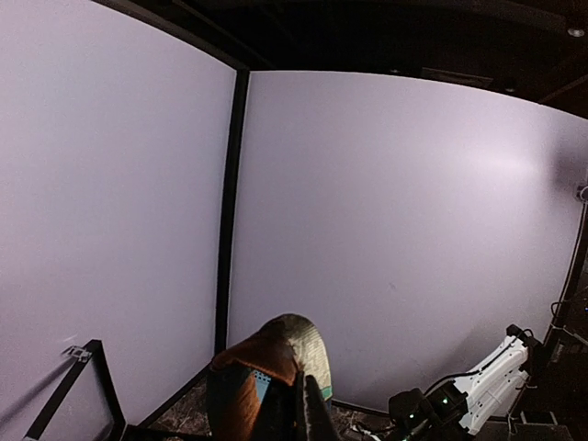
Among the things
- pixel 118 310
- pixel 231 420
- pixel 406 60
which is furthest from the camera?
pixel 406 60

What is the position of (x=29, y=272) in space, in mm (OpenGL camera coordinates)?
(-401, -80, -376)

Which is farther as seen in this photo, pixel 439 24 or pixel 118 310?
pixel 439 24

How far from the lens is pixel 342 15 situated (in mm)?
2502

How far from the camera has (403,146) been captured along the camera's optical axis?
739mm

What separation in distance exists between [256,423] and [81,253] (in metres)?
0.54

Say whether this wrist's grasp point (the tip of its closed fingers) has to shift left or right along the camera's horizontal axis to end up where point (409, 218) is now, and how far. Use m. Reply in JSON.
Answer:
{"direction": "right", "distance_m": 0.310}

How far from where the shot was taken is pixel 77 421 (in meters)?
0.44

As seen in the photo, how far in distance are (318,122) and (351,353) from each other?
2.191ft

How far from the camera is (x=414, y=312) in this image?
2.581 ft

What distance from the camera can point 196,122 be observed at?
729 millimetres

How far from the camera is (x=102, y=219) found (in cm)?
51.4

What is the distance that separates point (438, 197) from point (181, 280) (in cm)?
69.4

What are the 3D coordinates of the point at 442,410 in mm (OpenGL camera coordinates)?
(306, -369, -489)

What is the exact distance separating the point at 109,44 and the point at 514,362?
99.9 cm

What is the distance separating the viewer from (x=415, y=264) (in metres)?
0.77

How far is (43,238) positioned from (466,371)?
1.06 meters

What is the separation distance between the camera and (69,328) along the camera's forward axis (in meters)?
0.46

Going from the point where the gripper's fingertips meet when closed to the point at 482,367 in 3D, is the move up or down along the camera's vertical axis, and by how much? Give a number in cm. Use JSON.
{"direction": "down", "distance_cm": 25.1}

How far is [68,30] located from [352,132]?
676 mm

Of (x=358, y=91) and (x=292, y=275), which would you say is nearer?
(x=358, y=91)

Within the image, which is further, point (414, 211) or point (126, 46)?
point (414, 211)

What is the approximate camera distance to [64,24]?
339mm

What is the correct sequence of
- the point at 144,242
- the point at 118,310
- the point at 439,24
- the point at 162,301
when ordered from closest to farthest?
the point at 118,310 < the point at 144,242 < the point at 162,301 < the point at 439,24

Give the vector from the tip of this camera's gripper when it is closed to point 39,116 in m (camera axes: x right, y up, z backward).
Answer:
(-0.371, 0.212, -0.261)

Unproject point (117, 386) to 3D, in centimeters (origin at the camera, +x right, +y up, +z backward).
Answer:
(-38.4, -37.4, -57.8)

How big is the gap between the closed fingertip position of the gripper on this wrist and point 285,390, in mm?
14
